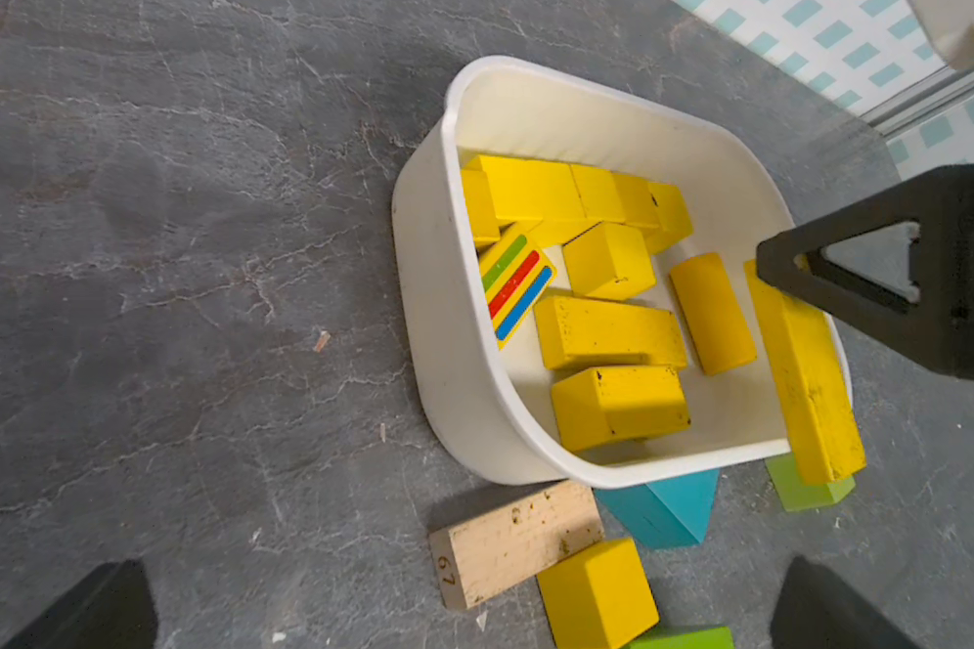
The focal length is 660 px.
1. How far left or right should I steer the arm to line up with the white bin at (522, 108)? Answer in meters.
0.031 right
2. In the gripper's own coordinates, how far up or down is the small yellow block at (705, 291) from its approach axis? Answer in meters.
0.109 down
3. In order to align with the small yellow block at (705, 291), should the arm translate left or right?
right
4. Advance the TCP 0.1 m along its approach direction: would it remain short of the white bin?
Yes.
